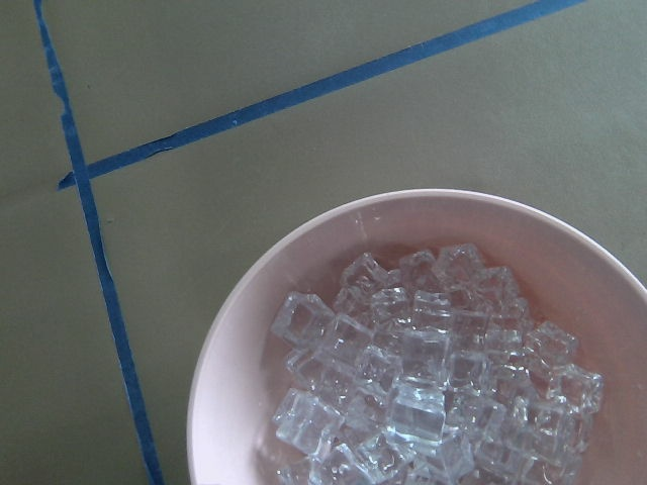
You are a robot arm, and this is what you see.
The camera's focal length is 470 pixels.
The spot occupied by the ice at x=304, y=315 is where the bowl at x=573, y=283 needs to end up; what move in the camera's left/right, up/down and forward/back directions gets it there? 12.0 centimetres left; 2.1 centimetres down; 4.5 centimetres forward.
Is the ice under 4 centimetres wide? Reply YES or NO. YES.
